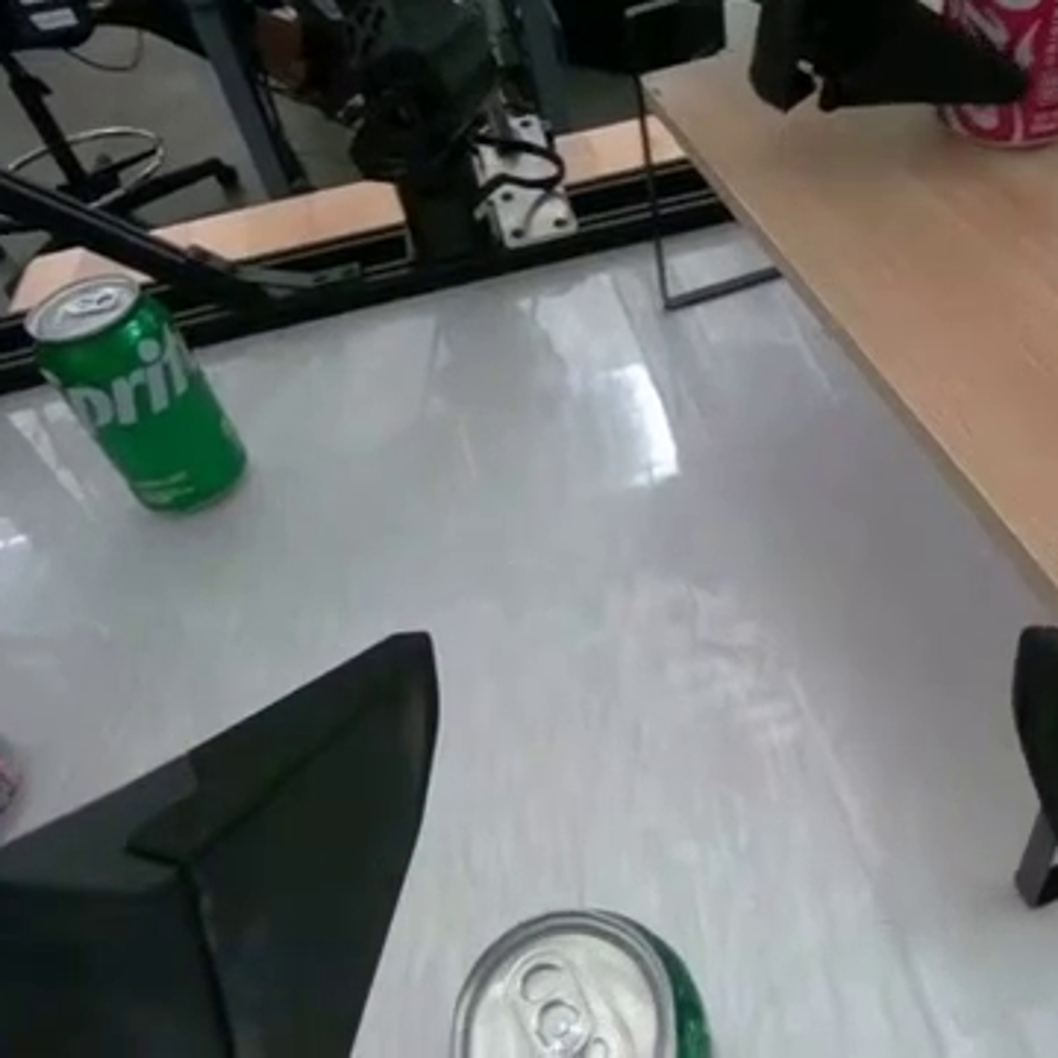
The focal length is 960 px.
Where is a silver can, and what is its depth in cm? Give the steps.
Pixel: (580, 988)
Opposite edges: (465, 984), (692, 984)
Apparent span = 692 - 465 = 227 px
True span ≈ 5.5 cm
Distance from the camera = focal length × true span / apparent span = 960 × 5.5 / 227 = 23.3 cm
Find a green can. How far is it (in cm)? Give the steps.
Pixel: (124, 371)
Opposite edges: (63, 289), (220, 495)
Apparent span = √((220 - 63)² + (495 - 289)²) = 259 px
True span ≈ 13.1 cm
Distance from the camera = focal length × true span / apparent span = 960 × 13.1 / 259 = 48.6 cm
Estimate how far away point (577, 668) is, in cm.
44.0
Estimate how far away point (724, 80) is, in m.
0.502
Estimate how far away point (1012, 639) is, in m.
0.421
